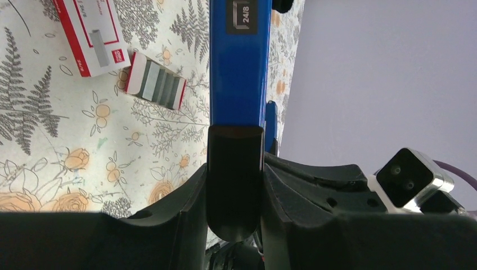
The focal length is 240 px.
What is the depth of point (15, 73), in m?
0.148
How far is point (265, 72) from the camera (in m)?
0.106
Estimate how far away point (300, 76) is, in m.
0.781
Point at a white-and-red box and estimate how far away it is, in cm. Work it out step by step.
Location: (88, 16)
Edges: (68, 40), (119, 23)
Size in the image = √((119 - 68)² + (40 - 23)²) = 54 px
Actual size ≈ 4.0 cm
Distance from the camera = focal length · actual size / size in the image = 240 · 4.0 / 54 = 17.8 cm
